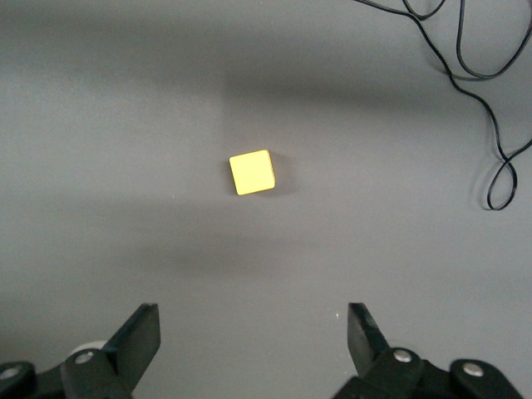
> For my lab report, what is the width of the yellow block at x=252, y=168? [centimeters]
5.0 centimeters.
